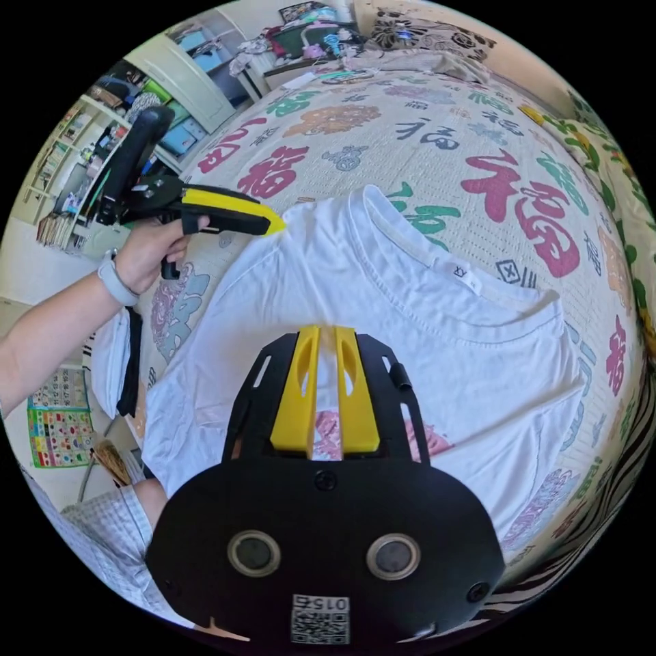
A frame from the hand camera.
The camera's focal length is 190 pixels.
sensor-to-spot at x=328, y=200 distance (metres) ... 0.204
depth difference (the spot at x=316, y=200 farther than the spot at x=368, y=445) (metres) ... 0.166
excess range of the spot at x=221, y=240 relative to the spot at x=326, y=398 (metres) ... 0.080
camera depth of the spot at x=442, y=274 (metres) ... 0.167
